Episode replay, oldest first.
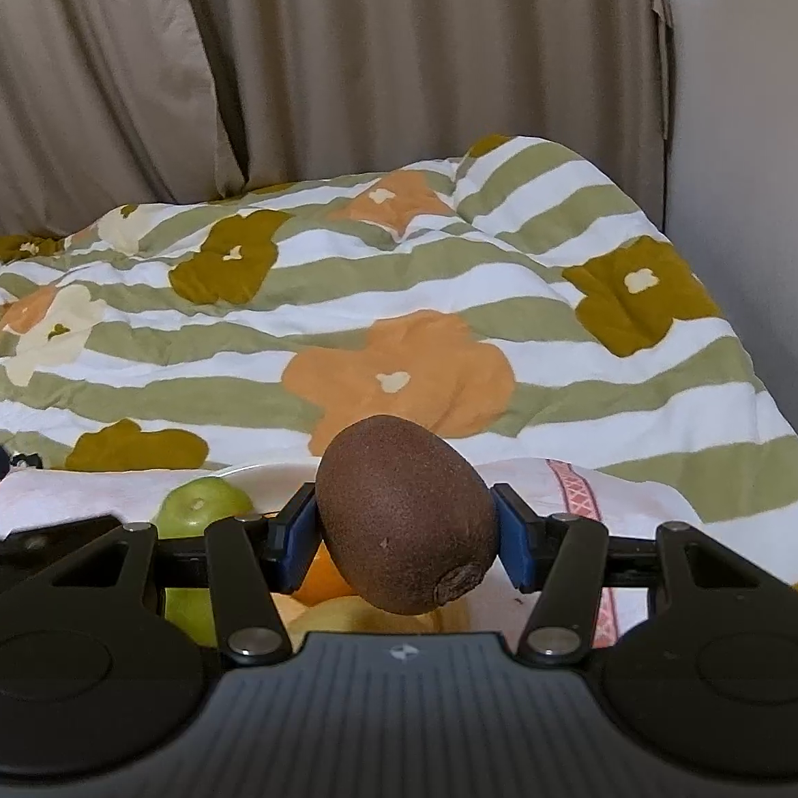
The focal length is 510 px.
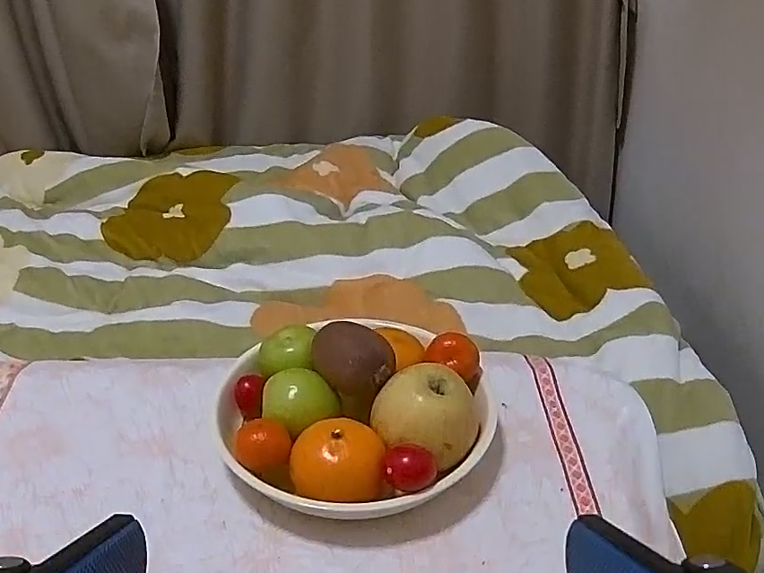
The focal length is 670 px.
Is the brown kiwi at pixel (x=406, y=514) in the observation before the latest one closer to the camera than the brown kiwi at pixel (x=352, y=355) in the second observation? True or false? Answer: True
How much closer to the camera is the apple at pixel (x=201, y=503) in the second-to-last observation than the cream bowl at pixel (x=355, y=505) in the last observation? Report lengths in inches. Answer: 6.3 inches
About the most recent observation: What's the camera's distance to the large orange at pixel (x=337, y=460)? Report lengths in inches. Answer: 15.7 inches
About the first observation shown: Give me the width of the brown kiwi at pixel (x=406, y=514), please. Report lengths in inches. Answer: 1.7 inches
